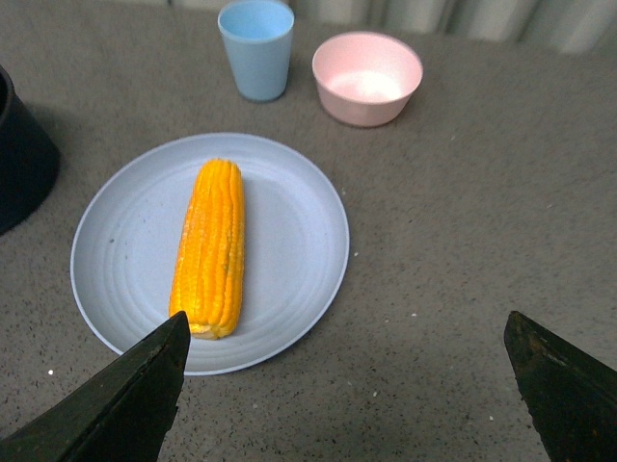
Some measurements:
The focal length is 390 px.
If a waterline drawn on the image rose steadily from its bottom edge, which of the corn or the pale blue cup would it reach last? the pale blue cup
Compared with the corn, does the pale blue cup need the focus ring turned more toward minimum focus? no
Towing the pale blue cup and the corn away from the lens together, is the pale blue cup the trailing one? no
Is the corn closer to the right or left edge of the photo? left
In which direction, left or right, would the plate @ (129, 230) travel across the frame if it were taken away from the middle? left
